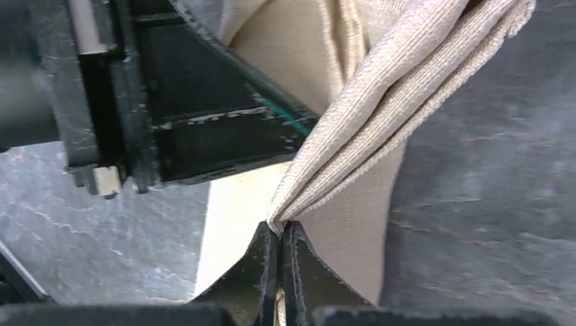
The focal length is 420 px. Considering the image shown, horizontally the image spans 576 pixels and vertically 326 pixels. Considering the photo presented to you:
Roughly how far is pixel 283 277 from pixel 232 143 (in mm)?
87

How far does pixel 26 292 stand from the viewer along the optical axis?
15.21 inches

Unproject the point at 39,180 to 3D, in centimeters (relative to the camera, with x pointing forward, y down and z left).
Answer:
(36.2, 1.5, 21.5)

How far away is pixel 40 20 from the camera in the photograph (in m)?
0.127

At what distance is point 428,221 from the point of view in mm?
181

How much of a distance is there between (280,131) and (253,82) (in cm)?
2.3

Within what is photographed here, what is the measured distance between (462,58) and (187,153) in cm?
10.3

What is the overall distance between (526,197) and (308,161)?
94mm

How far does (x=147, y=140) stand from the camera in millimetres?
150

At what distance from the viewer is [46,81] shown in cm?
14.0

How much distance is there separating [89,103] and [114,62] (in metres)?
0.018

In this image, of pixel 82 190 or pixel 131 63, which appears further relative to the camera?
pixel 82 190

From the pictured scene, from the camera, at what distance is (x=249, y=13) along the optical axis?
207 millimetres

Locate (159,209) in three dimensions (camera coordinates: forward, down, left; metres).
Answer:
(0.277, 0.031, 0.085)

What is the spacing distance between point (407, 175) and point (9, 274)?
0.400 metres

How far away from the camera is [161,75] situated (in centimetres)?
15.8

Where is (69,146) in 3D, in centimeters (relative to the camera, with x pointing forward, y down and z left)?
(13.4, -0.5, 7.0)

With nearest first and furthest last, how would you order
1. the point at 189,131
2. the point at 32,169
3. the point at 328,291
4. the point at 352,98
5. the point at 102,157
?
1. the point at 328,291
2. the point at 352,98
3. the point at 102,157
4. the point at 189,131
5. the point at 32,169

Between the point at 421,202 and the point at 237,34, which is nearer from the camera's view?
the point at 421,202

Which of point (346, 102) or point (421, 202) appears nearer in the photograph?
point (346, 102)

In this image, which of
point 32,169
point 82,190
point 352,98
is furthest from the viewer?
point 32,169

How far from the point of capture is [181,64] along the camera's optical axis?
0.160 m

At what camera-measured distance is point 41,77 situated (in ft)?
0.457
